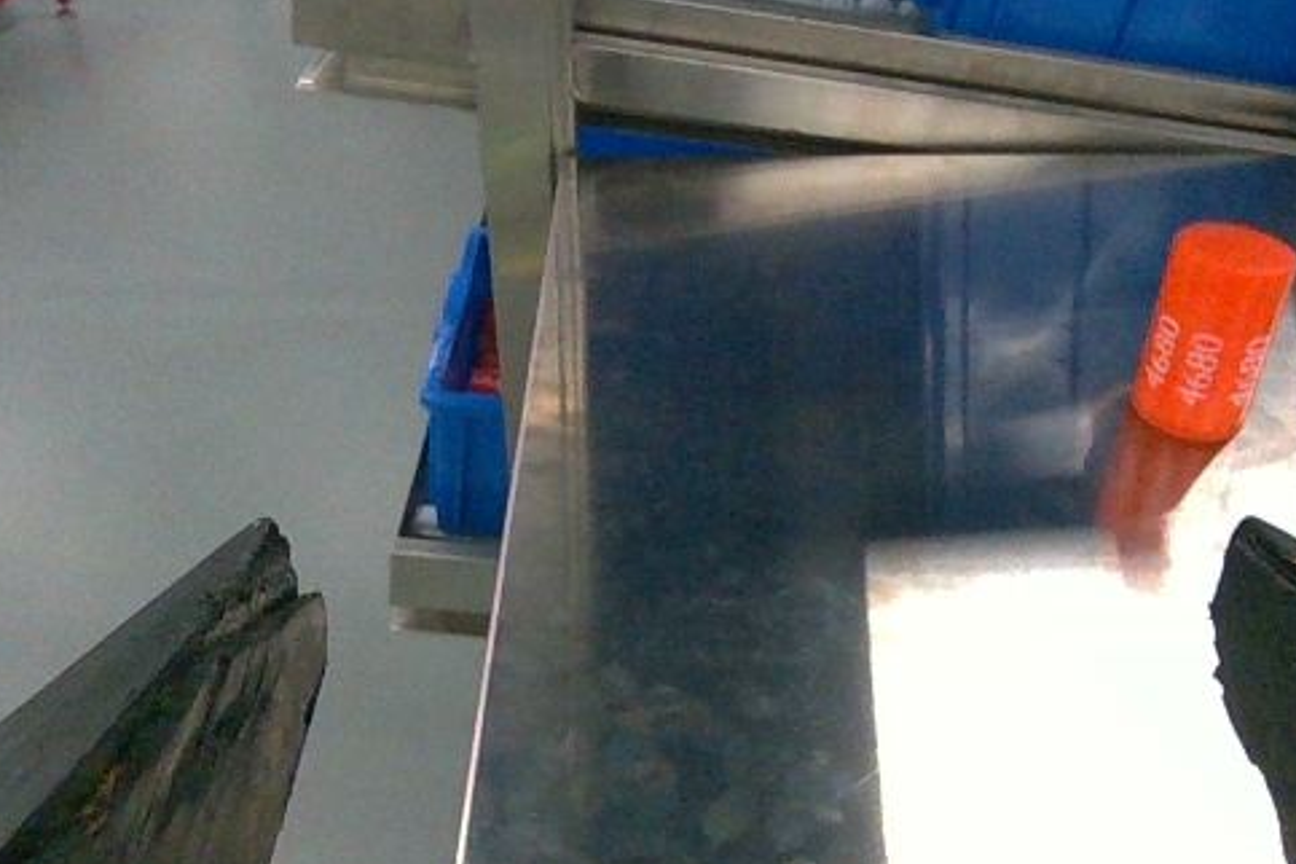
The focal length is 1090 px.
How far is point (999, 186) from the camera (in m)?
0.707
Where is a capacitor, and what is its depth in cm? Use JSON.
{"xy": [1208, 334], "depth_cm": 44.2}
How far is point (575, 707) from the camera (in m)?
0.341
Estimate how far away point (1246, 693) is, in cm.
9.7
